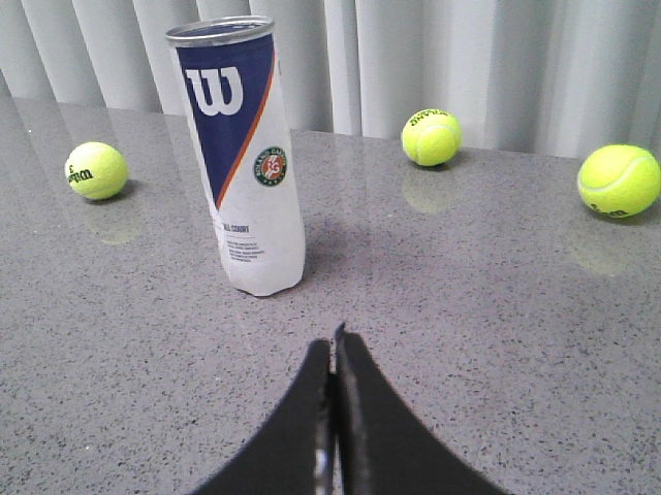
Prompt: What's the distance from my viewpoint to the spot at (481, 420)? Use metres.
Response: about 0.31 metres

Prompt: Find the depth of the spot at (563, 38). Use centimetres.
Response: about 58 centimetres

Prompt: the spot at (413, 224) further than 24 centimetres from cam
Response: yes

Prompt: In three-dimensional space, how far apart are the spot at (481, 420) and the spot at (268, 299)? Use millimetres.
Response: about 191 millimetres

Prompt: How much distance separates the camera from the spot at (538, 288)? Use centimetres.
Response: about 40 centimetres

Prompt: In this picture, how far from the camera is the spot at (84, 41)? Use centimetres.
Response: about 96 centimetres

